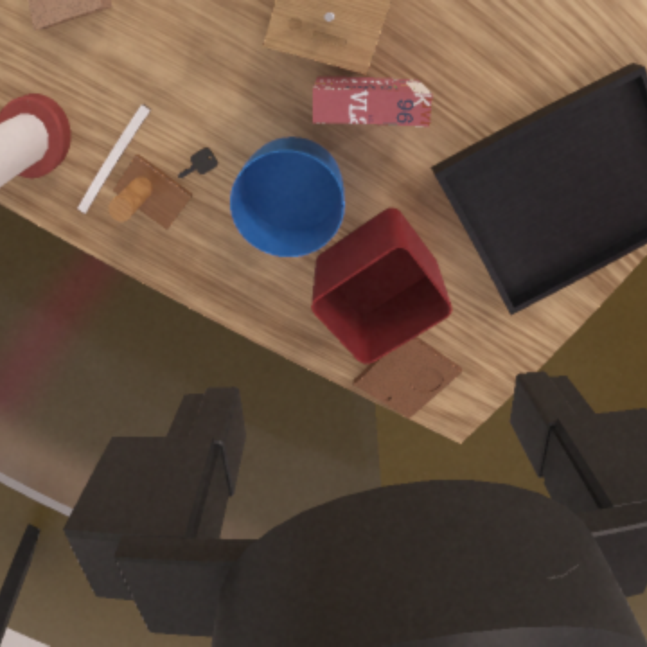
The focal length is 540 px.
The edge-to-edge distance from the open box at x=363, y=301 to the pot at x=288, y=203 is 0.026 m.
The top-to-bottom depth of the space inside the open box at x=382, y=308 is 0.090 m.
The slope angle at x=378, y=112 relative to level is 0°.
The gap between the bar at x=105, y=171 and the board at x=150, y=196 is 0.014 m.
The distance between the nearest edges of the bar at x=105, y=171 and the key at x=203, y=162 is 0.061 m.
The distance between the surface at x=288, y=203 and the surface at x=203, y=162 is 0.096 m.
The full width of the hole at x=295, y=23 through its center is 0.012 m.
